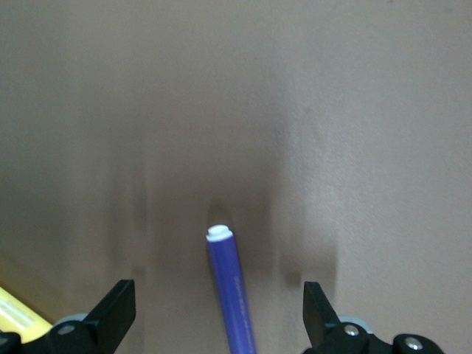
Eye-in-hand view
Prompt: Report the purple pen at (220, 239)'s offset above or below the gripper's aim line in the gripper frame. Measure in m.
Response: up 0.029 meters

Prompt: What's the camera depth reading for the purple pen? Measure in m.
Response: around 0.161 meters

